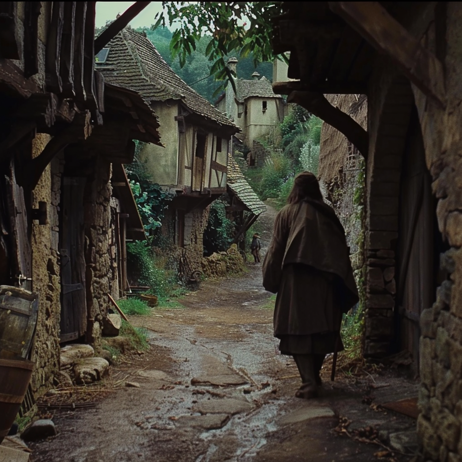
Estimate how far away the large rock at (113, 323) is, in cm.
882.8
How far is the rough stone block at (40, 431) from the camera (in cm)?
481.2
